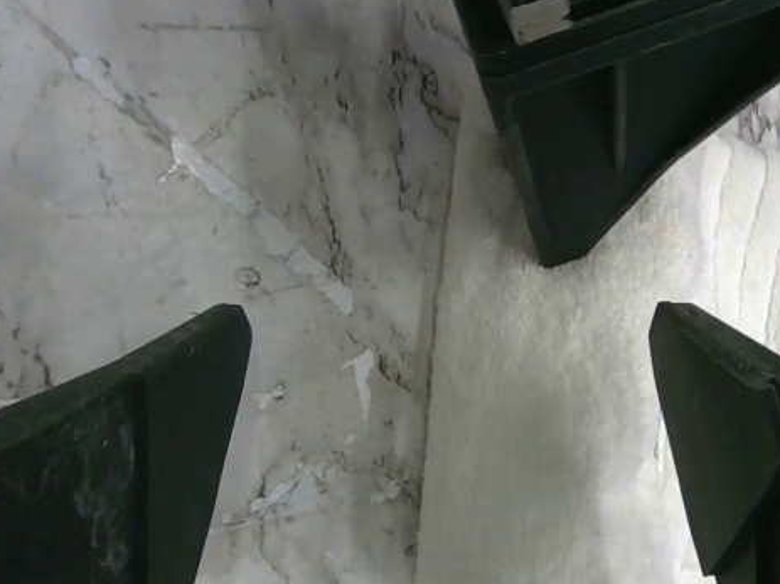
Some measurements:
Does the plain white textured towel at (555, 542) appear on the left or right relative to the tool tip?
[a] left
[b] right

b

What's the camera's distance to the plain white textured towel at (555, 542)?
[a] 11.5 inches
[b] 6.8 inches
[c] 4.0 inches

b

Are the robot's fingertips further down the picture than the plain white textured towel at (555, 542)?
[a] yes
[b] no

b

